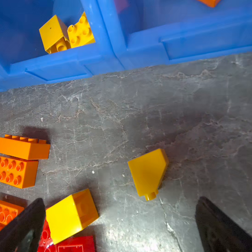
[request] Which way is the yellow sloped brick @ 149,172 from the gripper, left or right?
[reply] right
[request] Relative to the gripper's current aim, how far over and up or down is the yellow cube @ 72,215?
[reply] 4.4 cm left, 5.9 cm down
[request] How much does the wrist need to advance for the fingertips to be even with the yellow sloped brick @ 149,172?
[reply] approx. 3.7 cm
